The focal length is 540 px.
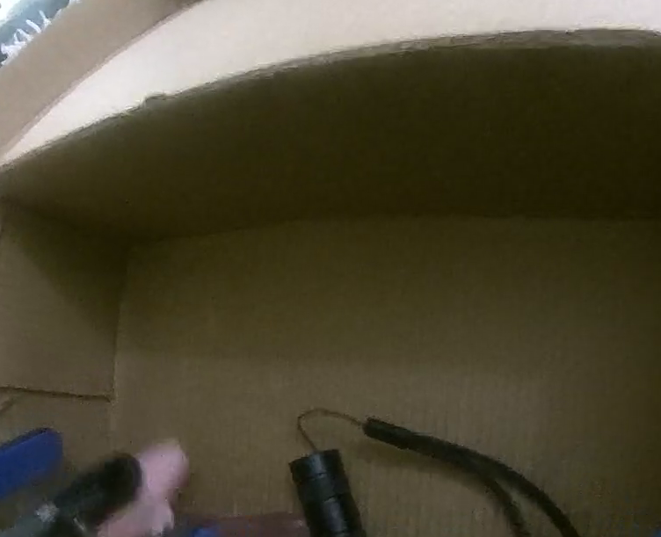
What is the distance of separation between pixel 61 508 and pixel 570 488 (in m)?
0.163

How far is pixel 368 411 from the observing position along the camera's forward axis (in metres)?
0.196

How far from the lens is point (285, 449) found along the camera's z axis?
20.8cm

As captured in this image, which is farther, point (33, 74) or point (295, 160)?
point (33, 74)

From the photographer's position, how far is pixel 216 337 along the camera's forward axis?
0.784 feet

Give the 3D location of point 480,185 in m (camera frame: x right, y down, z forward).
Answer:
(0.046, -0.027, 0.167)

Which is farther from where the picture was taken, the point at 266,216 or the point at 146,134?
the point at 266,216

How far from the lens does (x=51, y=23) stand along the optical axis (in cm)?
23.2

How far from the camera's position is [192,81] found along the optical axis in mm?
134

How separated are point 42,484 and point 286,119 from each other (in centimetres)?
18.2

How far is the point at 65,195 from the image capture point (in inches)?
8.01

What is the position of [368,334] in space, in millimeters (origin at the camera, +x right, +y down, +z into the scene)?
(15, 25, 205)

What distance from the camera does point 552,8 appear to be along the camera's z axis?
4.03 inches

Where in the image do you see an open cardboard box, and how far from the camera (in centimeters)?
[37, 332], 22.5 centimeters

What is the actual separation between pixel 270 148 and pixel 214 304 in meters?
0.104

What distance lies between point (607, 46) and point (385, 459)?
0.155 meters

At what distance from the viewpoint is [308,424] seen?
0.206 m

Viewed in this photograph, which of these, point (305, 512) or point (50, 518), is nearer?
point (50, 518)
